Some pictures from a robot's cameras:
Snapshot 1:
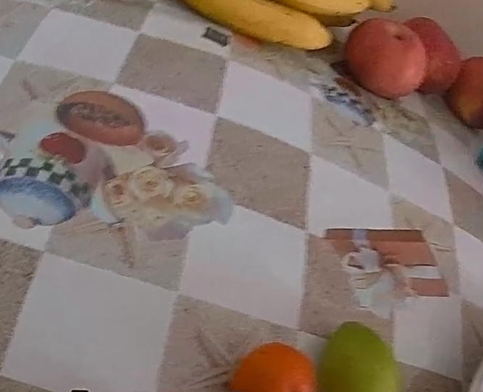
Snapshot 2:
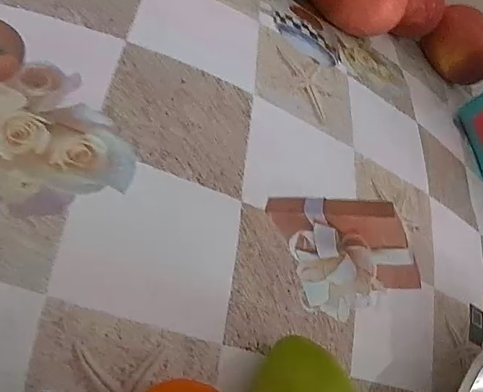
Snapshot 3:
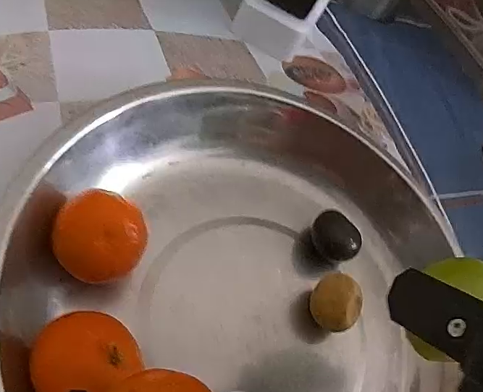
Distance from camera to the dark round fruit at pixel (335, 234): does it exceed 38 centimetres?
no
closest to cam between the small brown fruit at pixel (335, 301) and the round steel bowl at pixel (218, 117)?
Comparing the small brown fruit at pixel (335, 301) with the round steel bowl at pixel (218, 117), the nearer to the camera is the small brown fruit.
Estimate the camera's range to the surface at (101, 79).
The distance from the camera to the surface at (101, 79) is 23.5 centimetres.
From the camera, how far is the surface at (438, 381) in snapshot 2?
The surface at (438, 381) in snapshot 2 lies at roughly 21.7 centimetres from the camera.
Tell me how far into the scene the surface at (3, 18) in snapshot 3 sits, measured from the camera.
The distance from the camera to the surface at (3, 18) in snapshot 3 is 23.8 centimetres.
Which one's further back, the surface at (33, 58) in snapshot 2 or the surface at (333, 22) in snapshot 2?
Of the surface at (33, 58) in snapshot 2 and the surface at (333, 22) in snapshot 2, the camera is farther from the surface at (333, 22) in snapshot 2.
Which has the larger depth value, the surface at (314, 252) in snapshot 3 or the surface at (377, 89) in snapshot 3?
Comparing the surface at (314, 252) in snapshot 3 with the surface at (377, 89) in snapshot 3, the object at greater depth is the surface at (377, 89) in snapshot 3.
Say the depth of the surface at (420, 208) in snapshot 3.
Seen from the camera, the surface at (420, 208) in snapshot 3 lies at a depth of 23.6 centimetres.
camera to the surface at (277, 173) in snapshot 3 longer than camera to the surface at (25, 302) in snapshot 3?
yes
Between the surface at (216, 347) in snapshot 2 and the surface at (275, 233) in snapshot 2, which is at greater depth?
Of the surface at (216, 347) in snapshot 2 and the surface at (275, 233) in snapshot 2, the more remote from the camera is the surface at (275, 233) in snapshot 2.
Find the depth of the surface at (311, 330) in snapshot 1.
The surface at (311, 330) in snapshot 1 lies at roughly 22.6 centimetres from the camera.
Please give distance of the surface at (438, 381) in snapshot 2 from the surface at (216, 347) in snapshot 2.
The real-world distance between the surface at (438, 381) in snapshot 2 and the surface at (216, 347) in snapshot 2 is approximately 14.3 centimetres.
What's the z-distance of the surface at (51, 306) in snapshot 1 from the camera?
Measured from the camera, the surface at (51, 306) in snapshot 1 is 17.9 centimetres away.
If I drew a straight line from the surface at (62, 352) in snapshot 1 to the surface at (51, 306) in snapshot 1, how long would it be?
The vector from the surface at (62, 352) in snapshot 1 to the surface at (51, 306) in snapshot 1 has a length of 2.2 centimetres.
